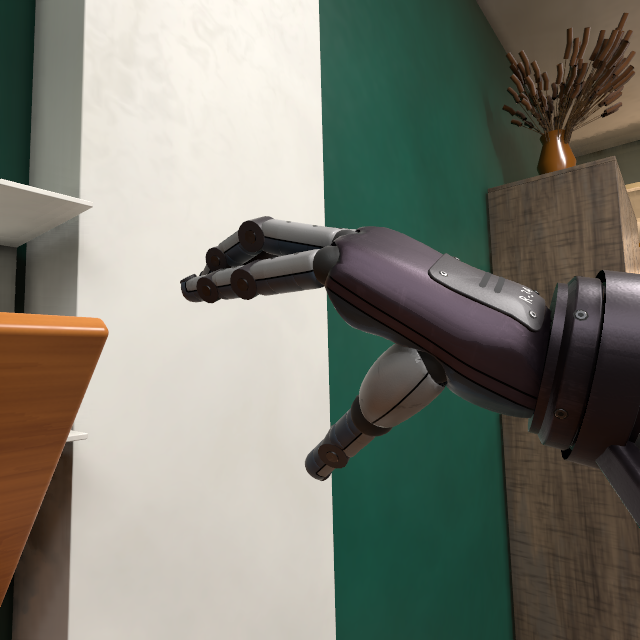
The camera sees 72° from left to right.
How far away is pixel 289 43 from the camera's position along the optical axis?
705 millimetres

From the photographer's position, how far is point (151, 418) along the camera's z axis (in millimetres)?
474

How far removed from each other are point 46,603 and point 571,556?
1.75 metres

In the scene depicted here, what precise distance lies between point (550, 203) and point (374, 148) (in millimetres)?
908

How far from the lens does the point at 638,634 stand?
1456 mm

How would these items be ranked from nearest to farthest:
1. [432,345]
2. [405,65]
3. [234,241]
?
[432,345], [234,241], [405,65]

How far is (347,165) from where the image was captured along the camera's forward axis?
1069 mm

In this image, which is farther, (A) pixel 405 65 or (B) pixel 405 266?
(A) pixel 405 65

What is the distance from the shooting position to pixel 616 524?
151.1cm

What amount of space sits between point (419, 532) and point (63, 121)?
1.21 metres

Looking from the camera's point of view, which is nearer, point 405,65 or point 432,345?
point 432,345

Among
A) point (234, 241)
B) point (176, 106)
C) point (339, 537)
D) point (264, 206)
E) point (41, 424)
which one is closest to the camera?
point (234, 241)

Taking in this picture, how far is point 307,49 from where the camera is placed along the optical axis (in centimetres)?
74.0

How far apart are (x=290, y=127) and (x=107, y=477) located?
54.8 cm

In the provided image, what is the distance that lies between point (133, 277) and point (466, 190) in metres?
1.51

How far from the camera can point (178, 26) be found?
541mm

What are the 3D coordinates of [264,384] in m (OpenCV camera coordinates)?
(-0.076, 0.088, 0.605)

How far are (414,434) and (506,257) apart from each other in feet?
3.10

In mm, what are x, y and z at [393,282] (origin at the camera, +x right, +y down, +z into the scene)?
(24, -12, 146)

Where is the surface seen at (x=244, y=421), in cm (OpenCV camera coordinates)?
(-9.8, 13.2, 57.2)

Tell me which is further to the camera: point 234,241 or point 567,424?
point 234,241

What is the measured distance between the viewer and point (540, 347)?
14.0cm

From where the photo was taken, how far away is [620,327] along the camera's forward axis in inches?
4.86
